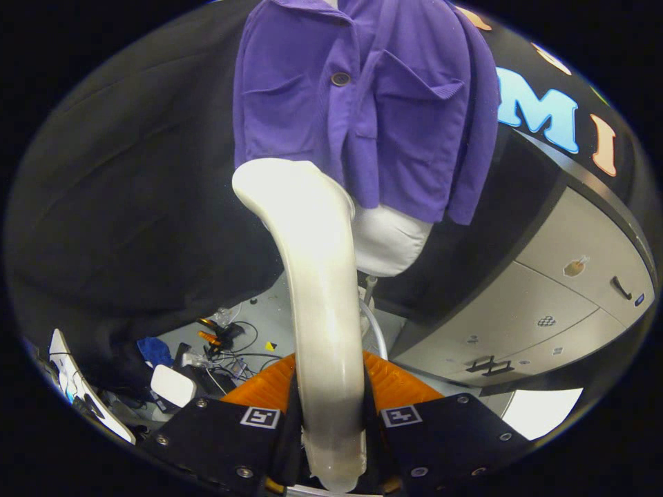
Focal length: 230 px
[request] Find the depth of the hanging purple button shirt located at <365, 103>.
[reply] Around 19.4 cm.
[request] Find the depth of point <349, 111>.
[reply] Around 20.8 cm.
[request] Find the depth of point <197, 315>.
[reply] Around 103.5 cm.
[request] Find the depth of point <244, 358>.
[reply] Around 86.2 cm.
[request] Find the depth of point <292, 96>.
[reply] Around 24.0 cm.
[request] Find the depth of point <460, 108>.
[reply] Around 16.0 cm.
